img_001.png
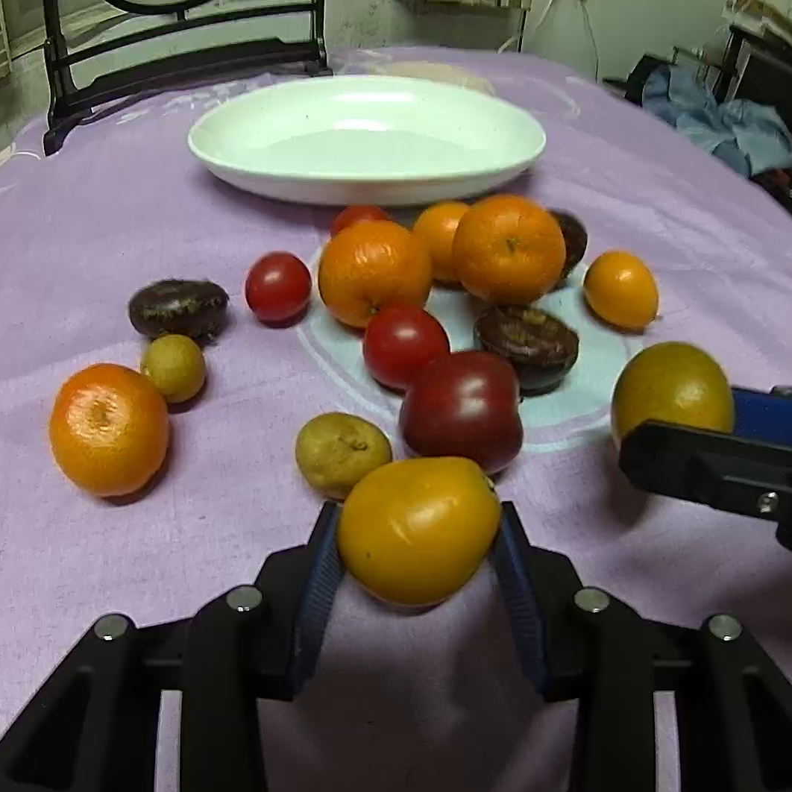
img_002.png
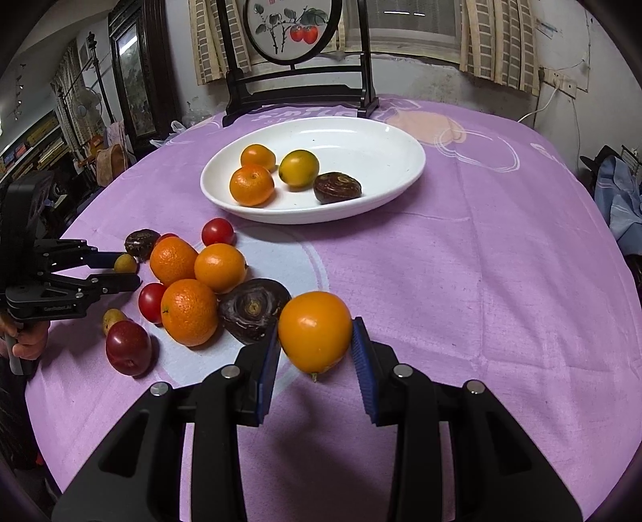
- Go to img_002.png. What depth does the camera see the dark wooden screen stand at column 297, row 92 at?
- around 47.6 centimetres
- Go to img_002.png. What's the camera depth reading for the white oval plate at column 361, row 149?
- around 30.2 centimetres
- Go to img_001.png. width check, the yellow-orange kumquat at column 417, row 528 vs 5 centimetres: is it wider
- no
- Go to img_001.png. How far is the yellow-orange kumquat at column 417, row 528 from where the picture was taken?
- around 10.0 centimetres
